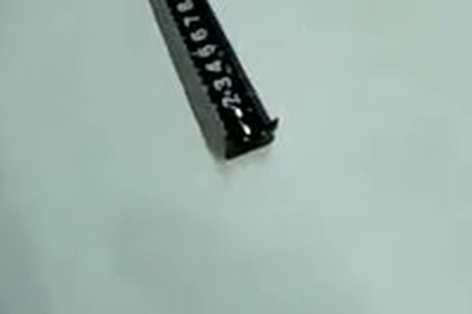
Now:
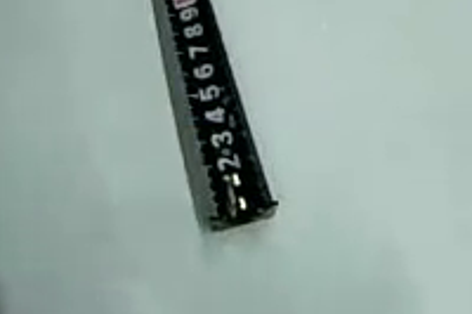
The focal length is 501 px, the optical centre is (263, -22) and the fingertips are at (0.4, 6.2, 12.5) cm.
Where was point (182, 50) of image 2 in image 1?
[181, 24]
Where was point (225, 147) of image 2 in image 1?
[226, 90]
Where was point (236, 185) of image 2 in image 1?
[239, 117]
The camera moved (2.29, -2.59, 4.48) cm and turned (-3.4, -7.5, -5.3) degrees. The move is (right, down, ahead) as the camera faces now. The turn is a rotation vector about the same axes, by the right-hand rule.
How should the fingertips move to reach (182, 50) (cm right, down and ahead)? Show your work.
In image 1: (181, 24)
Lens distortion: small
Corrected for the turn = (181, 24) rotated by (3.4, 7.5, 5.3) degrees = (245, -11)
Disparity in x = 245 - 182 = 63 px
Pixels from centre = 245 - 263 = -18 px
Depth = (focal length × move right - pixels from centre × move ahead) / disparity = (501 × 2.29 - (-18) × 4.48) / 63 = (1147.29 - (-80.64)) / 63 = 1227.93 / 63 = 19.5 cm
Right of the camera = (x - centre x) × depth / focal length = (182 - 263) × 19.5 / 501 = -3.2 cm
Down from the camera = (y - centre y) × depth / focal length = (50 - (-22)) × 19.5 / 501 = 2.8 cm
Offset = (right, down, depth) - fingertips = (-3.2, 2.8, 19.5) - (0.4, 6.2, 12.5) = (-3.6, -3.4, 7.0) cm
Would the fingertips close on that exact spot? no
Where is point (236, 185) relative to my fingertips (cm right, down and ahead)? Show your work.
In image 1: (239, 117)
Lens distortion: too large to triangulate
Estimated depth ≈ 16.5 cm
Right of the camera ≈ -0.9 cm
Down from the camera ≈ 7.3 cm
Offset = (right, down, depth) - fingertips = (-0.9, 7.3, 16.5) - (0.4, 6.2, 12.5) = (-1.3, 1.1, 4.0) cm
Would the fingertips close on that exact spot? no
